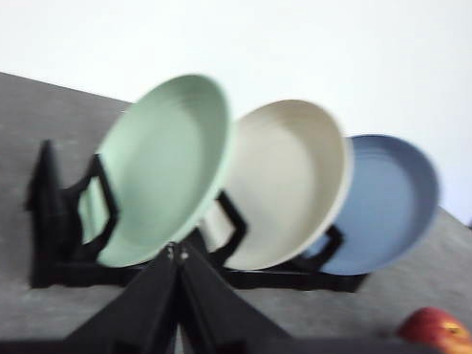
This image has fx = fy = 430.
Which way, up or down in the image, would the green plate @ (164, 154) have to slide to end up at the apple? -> Down.
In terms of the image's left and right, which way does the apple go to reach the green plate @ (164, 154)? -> Left.
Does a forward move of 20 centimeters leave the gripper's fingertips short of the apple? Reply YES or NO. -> YES.
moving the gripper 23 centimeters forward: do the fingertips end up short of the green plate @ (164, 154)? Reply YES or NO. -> YES.
